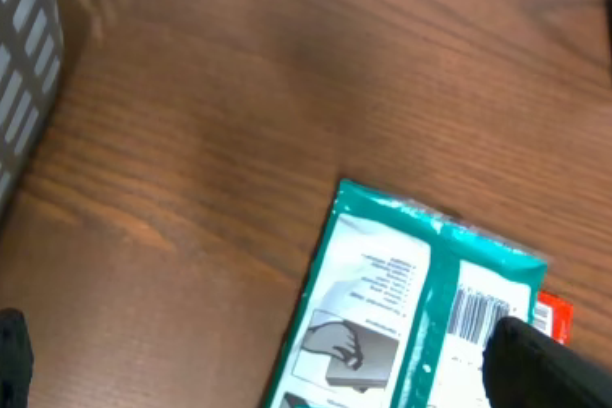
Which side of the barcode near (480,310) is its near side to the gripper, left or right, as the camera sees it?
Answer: Left.
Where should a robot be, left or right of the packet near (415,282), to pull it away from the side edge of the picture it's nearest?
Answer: Left.
